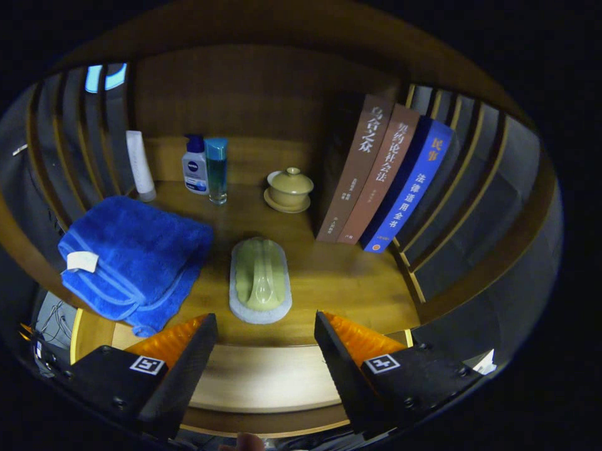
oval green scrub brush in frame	yes
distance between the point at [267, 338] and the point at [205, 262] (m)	0.143
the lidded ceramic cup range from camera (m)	0.337
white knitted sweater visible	no
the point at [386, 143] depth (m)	0.213
